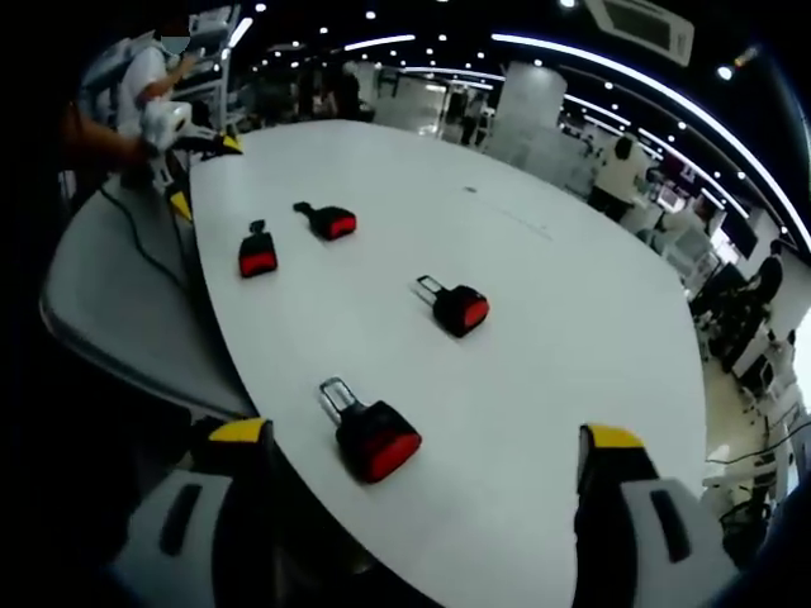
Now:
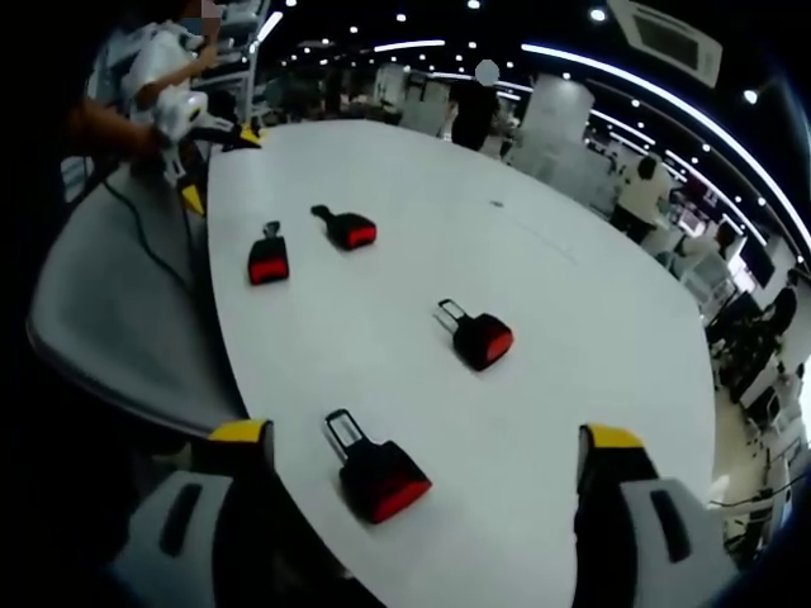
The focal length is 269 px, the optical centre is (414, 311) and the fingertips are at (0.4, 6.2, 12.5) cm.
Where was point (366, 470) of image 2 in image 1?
[360, 431]
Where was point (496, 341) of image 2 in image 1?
[472, 309]
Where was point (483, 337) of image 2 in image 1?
[460, 307]
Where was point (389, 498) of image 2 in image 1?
[383, 456]
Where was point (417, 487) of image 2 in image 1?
[408, 444]
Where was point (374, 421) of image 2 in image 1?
[363, 386]
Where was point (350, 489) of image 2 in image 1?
[346, 450]
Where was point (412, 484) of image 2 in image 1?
[403, 440]
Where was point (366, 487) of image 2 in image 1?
[360, 447]
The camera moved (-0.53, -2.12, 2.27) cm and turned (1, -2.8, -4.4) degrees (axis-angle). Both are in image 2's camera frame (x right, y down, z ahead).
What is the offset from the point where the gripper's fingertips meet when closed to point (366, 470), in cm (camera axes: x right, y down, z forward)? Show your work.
Match in image 1: (360, 431)
Lens distortion: too large to triangulate
Estimated depth ≈ 15.3 cm
Right of the camera ≈ -3.1 cm
Down from the camera ≈ 10.5 cm
From the fingertips = (right, down, depth) - fingertips = (-3.1, 10.5, 15.3) - (0.4, 6.2, 12.5) = (-3.5, 4.3, 2.8) cm
If I closed now, would that point be between the fingertips? no
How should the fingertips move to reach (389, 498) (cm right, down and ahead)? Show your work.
Match in image 1: (383, 456)
Lens distortion: too large to triangulate
Estimated depth ≈ 14.0 cm
Right of the camera ≈ -1.6 cm
Down from the camera ≈ 11.8 cm
From the fingertips = (right, down, depth) - fingertips = (-1.6, 11.8, 14.0) - (0.4, 6.2, 12.5) = (-2.0, 5.6, 1.5) cm
If I closed now, would that point be between the fingertips? no
